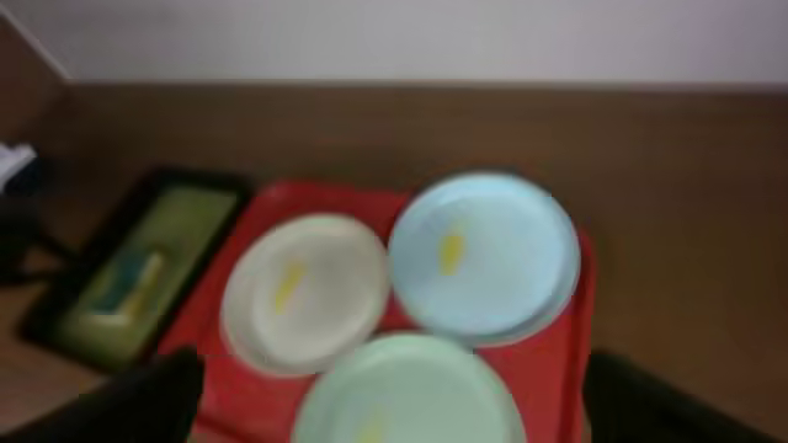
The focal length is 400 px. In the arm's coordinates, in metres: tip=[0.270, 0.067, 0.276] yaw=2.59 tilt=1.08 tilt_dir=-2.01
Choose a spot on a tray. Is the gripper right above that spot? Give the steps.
Tray: at (250, 401)
Where the gripper would land: below the image
Offset right in the image ~ -0.196 m
Offset up in the image ~ 0.058 m
Image right, in the arm's axes = (cos(yaw), sin(yaw)) = (cos(2.59), sin(2.59)) = (-0.852, 0.524)
Image up, in the arm's axes = (-sin(yaw), cos(yaw)) = (-0.524, -0.852)
Move = offset right * image right + offset up * image up = -0.196 * (-0.852, 0.524) + 0.058 * (-0.524, -0.852) = (0.137, -0.152) m
Target = tip + move = (0.270, 0.067) + (0.137, -0.152) = (0.407, -0.085) m
Distance to move = sqrt(0.137**2 + (-0.152)**2) = 0.205 m
Lined up (within 0.02 m)? 0.205 >= 0.02, so no
